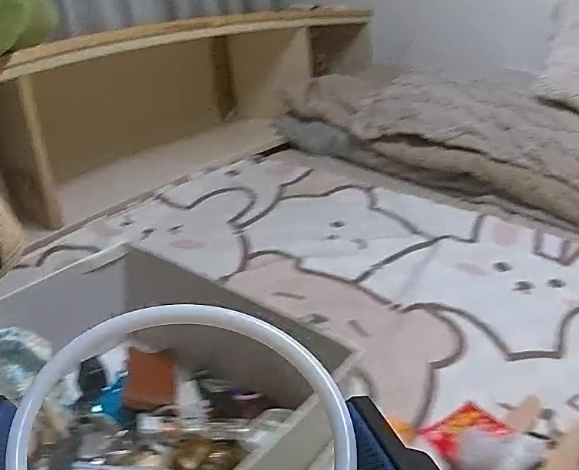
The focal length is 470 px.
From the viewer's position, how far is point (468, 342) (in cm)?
49.8

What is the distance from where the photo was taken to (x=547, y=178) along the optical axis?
0.753m

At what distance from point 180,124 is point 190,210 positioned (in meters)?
0.449

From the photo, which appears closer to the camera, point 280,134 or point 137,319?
point 137,319

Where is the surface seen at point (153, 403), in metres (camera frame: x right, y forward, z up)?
(-0.107, 0.356, -0.137)

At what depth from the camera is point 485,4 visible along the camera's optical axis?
1.070m

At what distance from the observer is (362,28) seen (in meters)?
1.302

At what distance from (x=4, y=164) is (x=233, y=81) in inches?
28.33

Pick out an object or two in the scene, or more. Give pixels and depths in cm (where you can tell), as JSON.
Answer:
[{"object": "bunny-print rug", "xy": [521, 299], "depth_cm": 55.7}, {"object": "white ring", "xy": [337, 438]}]

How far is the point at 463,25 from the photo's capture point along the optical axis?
1134mm

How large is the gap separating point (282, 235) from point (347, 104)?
41.8cm

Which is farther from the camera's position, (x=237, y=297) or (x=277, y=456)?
(x=237, y=297)

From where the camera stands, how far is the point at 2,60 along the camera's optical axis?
0.518m

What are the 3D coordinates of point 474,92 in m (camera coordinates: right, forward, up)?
(0.379, 0.869, 0.282)

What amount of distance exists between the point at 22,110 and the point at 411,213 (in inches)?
24.46

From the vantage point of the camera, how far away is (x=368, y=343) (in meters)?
0.505

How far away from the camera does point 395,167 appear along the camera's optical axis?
0.904 m
